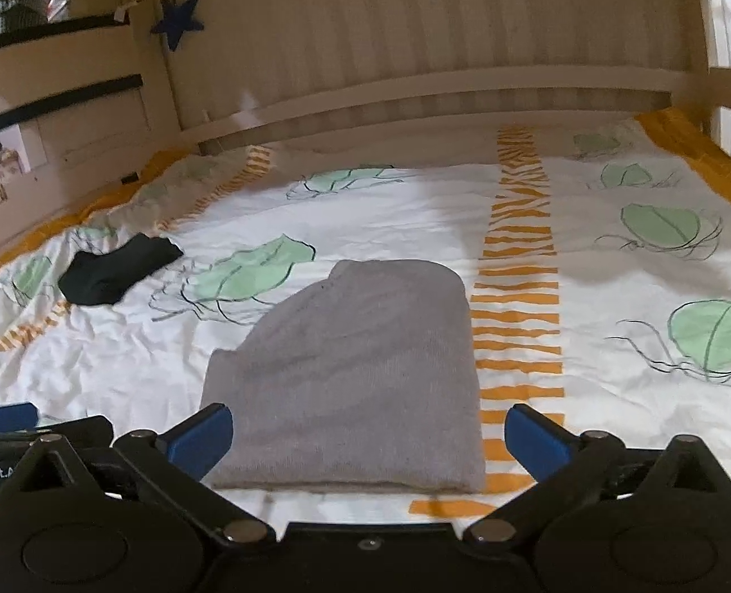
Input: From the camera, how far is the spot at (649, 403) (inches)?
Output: Around 9.8 in.
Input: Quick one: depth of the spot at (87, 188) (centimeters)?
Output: Around 114.3 cm.
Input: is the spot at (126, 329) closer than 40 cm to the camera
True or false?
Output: False.
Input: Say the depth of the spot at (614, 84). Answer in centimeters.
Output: Around 90.6 cm.
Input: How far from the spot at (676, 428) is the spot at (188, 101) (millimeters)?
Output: Around 1753 mm.
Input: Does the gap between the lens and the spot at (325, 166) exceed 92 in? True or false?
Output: False.
